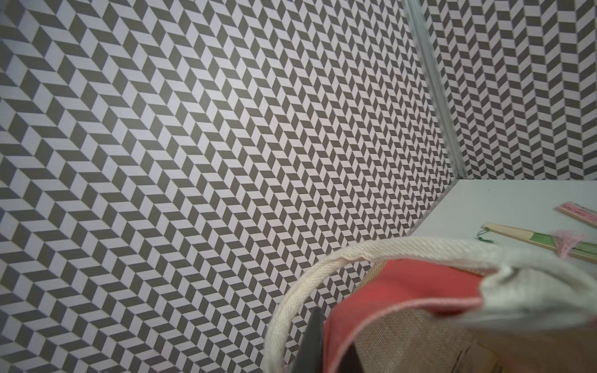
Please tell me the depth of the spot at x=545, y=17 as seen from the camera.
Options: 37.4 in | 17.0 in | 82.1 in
17.0 in
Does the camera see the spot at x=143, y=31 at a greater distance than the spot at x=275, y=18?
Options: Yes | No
No
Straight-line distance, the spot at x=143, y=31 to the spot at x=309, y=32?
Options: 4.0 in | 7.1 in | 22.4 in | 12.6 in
12.6 in
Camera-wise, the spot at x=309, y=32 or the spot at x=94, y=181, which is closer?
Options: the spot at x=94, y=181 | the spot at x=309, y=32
the spot at x=94, y=181
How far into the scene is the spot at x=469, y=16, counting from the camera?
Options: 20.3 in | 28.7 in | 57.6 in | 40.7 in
20.3 in
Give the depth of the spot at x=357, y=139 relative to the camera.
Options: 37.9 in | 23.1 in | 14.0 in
23.1 in
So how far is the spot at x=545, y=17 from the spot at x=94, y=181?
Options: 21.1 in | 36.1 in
36.1 in
